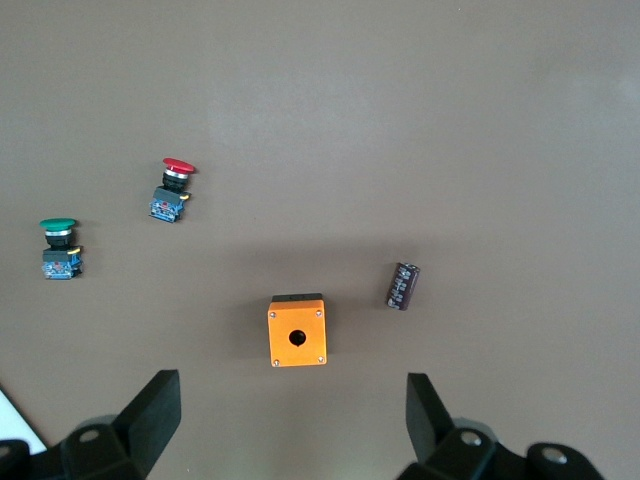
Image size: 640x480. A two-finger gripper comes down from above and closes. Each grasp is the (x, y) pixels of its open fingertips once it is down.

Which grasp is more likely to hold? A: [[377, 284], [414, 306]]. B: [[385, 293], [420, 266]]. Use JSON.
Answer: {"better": "A", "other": "slips"}

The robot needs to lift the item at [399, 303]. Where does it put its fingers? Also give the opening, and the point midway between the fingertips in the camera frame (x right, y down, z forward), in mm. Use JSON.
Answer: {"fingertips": [[385, 279], [417, 288]], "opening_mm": 48, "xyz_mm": [111, 60, 546]}

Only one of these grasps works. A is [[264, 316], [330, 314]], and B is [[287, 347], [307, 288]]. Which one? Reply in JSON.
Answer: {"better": "A", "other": "finger_hits_object"}

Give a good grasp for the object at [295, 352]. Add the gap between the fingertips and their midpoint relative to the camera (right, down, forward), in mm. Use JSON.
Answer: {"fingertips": [[265, 329], [331, 325]], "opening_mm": 90, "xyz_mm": [-33, 117, 524]}

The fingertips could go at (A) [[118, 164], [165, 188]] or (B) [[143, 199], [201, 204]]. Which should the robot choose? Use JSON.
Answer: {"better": "B", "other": "finger_hits_object"}

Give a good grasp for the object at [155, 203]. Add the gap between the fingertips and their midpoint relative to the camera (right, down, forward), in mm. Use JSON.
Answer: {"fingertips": [[154, 183], [197, 197]], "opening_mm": 59, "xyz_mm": [-195, -68, 513]}

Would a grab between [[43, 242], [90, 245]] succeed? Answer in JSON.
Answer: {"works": true}

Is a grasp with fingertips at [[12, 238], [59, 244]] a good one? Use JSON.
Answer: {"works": false, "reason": "finger_hits_object"}

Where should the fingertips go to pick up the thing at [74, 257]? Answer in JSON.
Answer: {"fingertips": [[45, 246], [89, 248]]}

